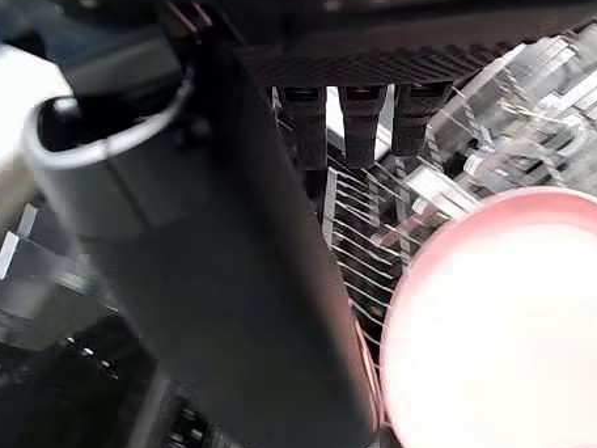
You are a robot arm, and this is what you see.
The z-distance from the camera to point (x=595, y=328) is 8.7 in.
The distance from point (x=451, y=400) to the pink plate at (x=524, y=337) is 2.6 in.
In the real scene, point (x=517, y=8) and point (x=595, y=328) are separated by 9.7 in, point to point.
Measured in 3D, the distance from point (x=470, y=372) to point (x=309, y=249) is 9.9 in.
